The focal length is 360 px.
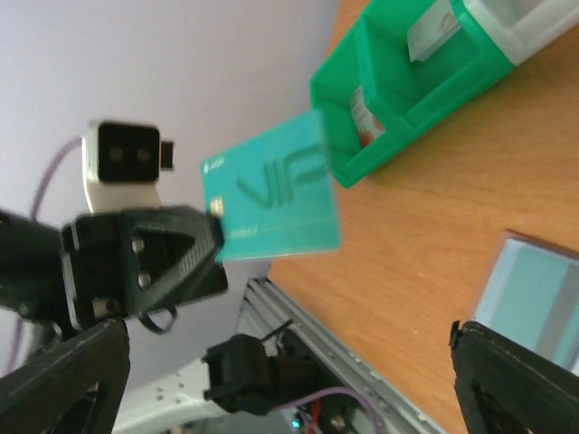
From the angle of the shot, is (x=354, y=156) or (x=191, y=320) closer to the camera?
(x=354, y=156)

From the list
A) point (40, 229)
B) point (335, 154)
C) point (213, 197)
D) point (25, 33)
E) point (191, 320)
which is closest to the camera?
point (213, 197)

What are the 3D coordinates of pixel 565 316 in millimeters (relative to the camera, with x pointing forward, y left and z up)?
(248, -197, -72)

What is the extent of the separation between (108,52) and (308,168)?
0.62 m

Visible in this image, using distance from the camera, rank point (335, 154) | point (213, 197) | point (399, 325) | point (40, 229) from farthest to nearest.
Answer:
point (335, 154) > point (399, 325) > point (40, 229) > point (213, 197)

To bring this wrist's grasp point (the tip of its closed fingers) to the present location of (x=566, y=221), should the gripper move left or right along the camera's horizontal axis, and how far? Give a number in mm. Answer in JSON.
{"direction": "right", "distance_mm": 214}

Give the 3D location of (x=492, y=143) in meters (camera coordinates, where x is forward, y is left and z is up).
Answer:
(0.338, -0.197, 0.068)

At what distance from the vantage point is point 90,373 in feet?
0.26

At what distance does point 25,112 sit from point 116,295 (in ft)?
1.71

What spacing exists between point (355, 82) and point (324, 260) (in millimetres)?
275

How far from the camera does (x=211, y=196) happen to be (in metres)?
0.18

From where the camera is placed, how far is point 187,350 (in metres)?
0.77

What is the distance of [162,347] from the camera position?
742mm

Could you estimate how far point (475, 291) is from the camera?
32.4 centimetres

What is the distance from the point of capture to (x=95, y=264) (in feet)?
0.70

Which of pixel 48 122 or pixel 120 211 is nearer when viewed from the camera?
pixel 120 211

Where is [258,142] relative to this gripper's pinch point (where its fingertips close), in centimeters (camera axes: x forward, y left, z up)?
(6.2, 1.3, 6.6)

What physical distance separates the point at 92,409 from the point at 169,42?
26.93 inches

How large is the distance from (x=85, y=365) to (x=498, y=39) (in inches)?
14.24

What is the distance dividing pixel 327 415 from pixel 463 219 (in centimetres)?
29.5

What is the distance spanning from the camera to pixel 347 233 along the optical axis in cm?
51.3

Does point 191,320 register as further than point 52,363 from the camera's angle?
Yes

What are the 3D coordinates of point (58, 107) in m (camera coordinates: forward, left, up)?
(0.585, 0.380, 0.178)

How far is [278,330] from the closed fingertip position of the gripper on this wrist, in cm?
52.1

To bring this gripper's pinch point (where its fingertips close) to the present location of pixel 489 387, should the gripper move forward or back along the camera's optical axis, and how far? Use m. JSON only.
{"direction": "back", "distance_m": 0.018}

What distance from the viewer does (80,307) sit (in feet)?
0.66

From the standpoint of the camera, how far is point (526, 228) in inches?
11.58
